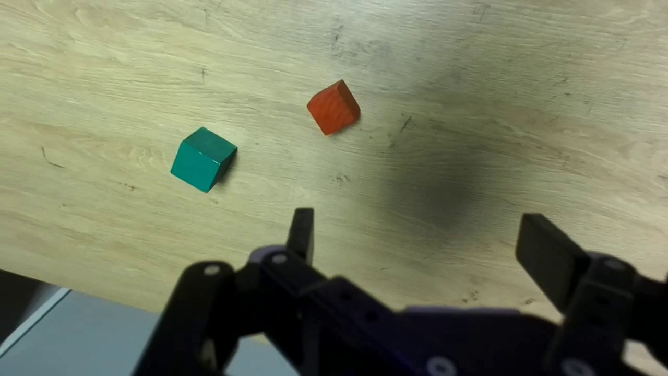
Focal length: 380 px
how far the green block @ column 202, row 161 from the red-orange block @ column 334, row 108
Report lengths in m. -> Just about 0.169 m.
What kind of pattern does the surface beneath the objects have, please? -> It has a light wood-grain pattern with some small dark marks.
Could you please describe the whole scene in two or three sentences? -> Two small blocks, one teal green and one red-orange, rest on a light wood-grain surface. The black fingers of a gripper reach in from the bottom of the view. A grey-blue area is visible beyond the surface's edge at the lower left.
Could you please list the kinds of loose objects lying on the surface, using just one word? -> Blocks
Between the green block @ column 202, row 161 and point column 68, row 228, which is at greater depth? -> Looks like point column 68, row 228.
Checking: how far is point column 629, row 93 from my camera right now (m)? -> 0.376 m or so.
i need the depth for the red-orange block @ column 334, row 108
Report lengths in m. -> It's 0.396 m away.
